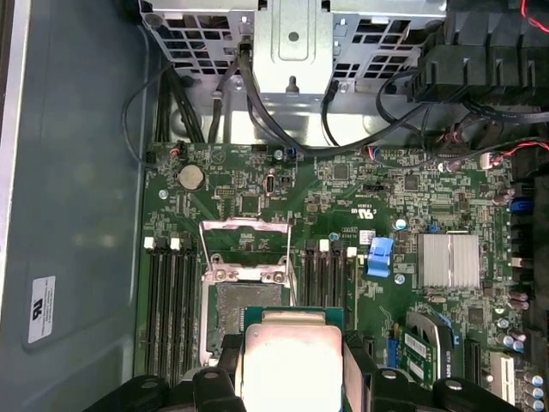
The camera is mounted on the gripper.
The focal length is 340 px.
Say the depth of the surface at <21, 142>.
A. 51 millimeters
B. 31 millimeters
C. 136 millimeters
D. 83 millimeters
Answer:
C
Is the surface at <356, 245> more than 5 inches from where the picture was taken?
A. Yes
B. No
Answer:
A
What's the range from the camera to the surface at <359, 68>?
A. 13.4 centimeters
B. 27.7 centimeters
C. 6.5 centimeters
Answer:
B
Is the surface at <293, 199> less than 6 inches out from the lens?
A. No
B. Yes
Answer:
A
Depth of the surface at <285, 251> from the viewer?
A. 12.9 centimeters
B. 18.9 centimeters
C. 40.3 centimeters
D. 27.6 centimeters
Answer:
D
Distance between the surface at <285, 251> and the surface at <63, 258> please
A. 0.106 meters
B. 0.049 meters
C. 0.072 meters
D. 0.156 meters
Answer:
D
